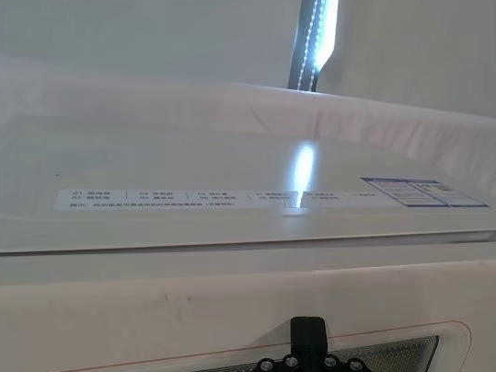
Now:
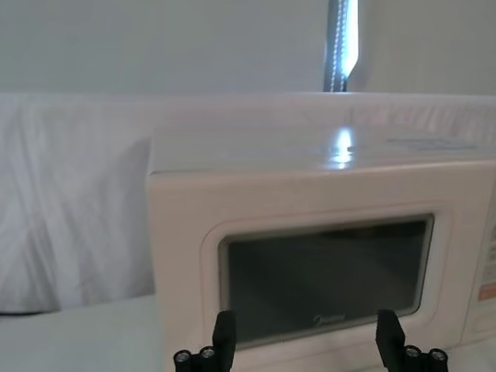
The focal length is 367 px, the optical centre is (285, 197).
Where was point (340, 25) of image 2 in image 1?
[318, 6]
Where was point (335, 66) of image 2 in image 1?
[306, 56]
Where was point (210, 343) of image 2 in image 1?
out of view
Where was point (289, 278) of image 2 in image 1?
out of view
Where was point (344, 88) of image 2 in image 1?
[314, 85]
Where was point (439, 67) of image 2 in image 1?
[425, 73]
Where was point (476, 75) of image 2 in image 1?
[463, 87]
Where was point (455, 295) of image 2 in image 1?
out of view
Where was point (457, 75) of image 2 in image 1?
[443, 85]
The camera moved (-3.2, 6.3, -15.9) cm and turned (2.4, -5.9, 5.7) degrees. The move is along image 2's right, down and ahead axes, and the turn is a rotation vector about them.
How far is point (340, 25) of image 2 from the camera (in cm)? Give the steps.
Match in image 1: (318, 6)
Lens distortion: small
With the camera's turn undone = (318, 6) rotated by (-2.4, 5.9, -5.7) degrees = (337, 19)
Shift in y = 19 - 25 = -6 px, too small to triangulate
Depth by eye ~ 86.5 cm
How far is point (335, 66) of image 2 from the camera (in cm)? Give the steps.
Match in image 1: (306, 56)
Lens distortion: small
With the camera's turn undone = (306, 56) rotated by (-2.4, 5.9, -5.7) degrees = (330, 69)
Shift in x = 330 - 335 = -5 px, too small to triangulate
Depth by eye ~ 89.6 cm
